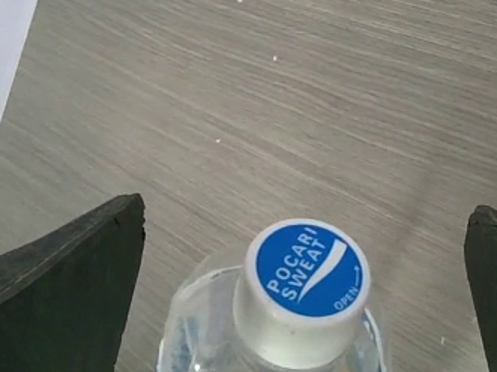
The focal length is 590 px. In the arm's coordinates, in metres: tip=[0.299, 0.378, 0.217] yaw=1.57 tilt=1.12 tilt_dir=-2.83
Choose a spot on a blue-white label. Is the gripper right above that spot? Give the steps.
Blue-white label: pixel (307, 267)
Where the gripper would land: (300, 217)
Offset right in the picture ≈ 0.007 m
Offset up in the picture ≈ -0.012 m
Picture right, in the arm's axes = (cos(yaw), sin(yaw)) = (cos(1.57), sin(1.57)) = (0.001, 1.000)
Picture up, in the arm's axes = (-sin(yaw), cos(yaw)) = (-1.000, 0.001)
Move = offset right × picture right + offset up × picture up = 0.007 × (0.001, 1.000) + (-0.012) × (-1.000, 0.001) = (0.012, 0.007) m
New position = tip + move = (0.299, 0.378) + (0.012, 0.007) = (0.311, 0.385) m
Length of the move = √(0.012² + 0.007²) = 0.014 m
Lined up (within 0.02 m)? 0.014 < 0.02, so yes
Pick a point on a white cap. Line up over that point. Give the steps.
White cap: pixel (301, 296)
Where the gripper would land: (300, 217)
Offset right in the picture ≈ 0.009 m
Offset up in the picture ≈ -0.018 m
Picture right, in the arm's axes = (cos(yaw), sin(yaw)) = (cos(1.57), sin(1.57)) = (0.001, 1.000)
Picture up, in the arm's axes = (-sin(yaw), cos(yaw)) = (-1.000, 0.001)
Move = offset right × picture right + offset up × picture up = 0.009 × (0.001, 1.000) + (-0.018) × (-1.000, 0.001) = (0.018, 0.009) m
New position = tip + move = (0.299, 0.378) + (0.018, 0.009) = (0.317, 0.387) m
Length of the move = √(0.018² + 0.009²) = 0.02012 m
Lined up already (within 0.02 m)? 0.02012 ≥ 0.02, so no
